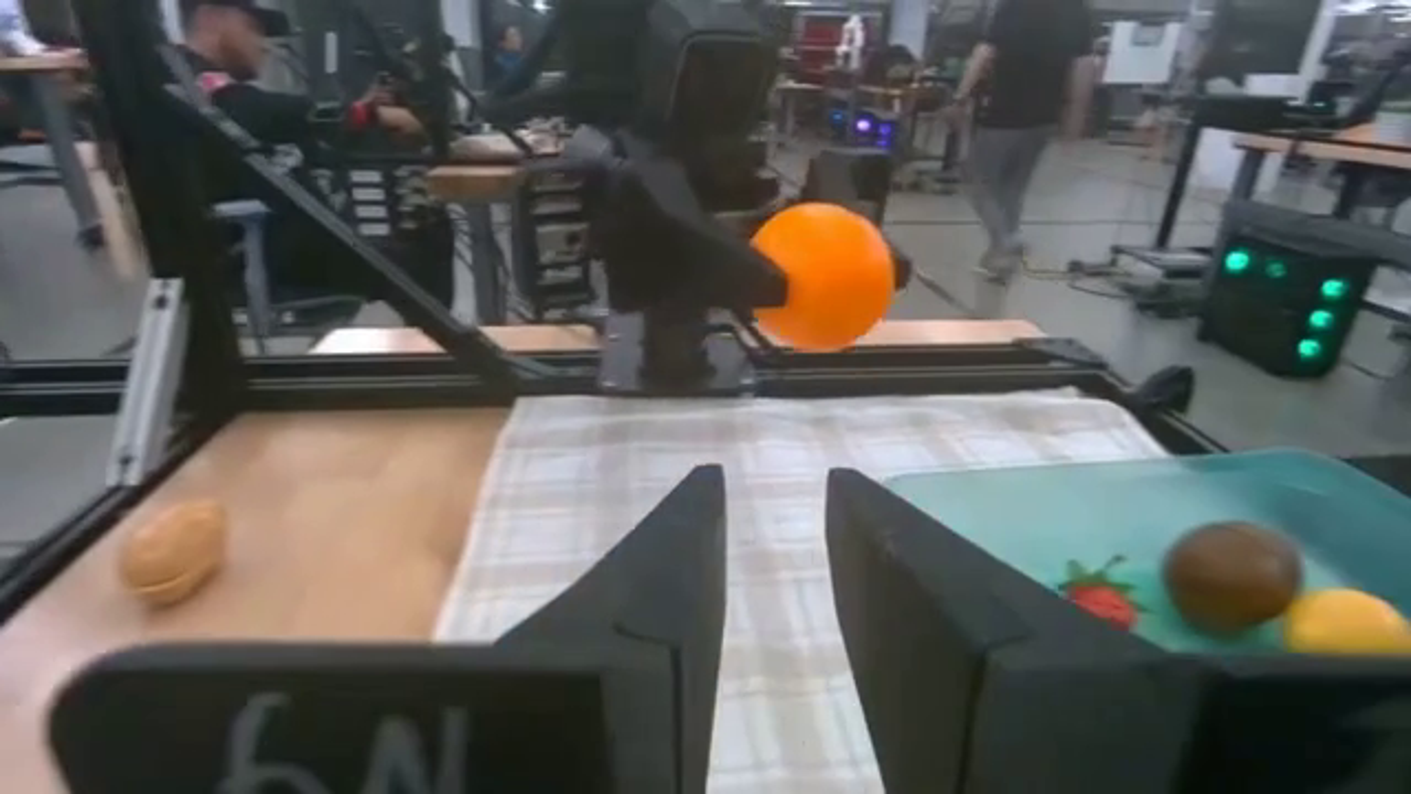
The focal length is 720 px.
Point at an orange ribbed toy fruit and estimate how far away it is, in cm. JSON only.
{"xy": [821, 241], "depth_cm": 25.2}
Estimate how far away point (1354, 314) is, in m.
2.781
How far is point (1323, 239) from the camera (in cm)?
280.1
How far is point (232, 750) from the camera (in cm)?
3.5
